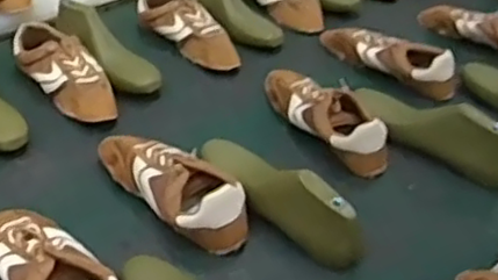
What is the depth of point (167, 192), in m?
0.958
